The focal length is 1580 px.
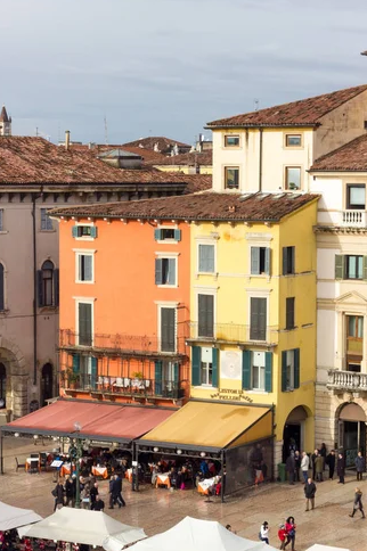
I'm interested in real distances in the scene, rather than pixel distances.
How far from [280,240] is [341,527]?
43.2ft

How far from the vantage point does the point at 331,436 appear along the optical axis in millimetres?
66217

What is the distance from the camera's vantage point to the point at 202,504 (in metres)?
59.5

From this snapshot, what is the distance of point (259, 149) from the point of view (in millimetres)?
68468

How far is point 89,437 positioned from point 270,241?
10.8 meters

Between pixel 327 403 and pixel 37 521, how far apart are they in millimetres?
18750

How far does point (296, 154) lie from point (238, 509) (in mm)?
16636

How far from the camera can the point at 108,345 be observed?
224 ft

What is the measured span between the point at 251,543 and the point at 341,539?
7.71 meters

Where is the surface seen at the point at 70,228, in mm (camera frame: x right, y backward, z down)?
(-5022, -69867, -2094)

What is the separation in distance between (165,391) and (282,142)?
464 inches

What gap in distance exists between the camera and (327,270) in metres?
66.2

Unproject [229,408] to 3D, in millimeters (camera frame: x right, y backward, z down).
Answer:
(1887, -64382, 5427)

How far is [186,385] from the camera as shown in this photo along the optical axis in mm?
66088

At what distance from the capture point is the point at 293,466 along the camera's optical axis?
63.0 meters

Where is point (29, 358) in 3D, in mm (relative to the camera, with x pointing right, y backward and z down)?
(-7396, -75518, 3957)

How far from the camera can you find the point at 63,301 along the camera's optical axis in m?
70.0

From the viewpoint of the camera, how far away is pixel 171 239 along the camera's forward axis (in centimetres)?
6696
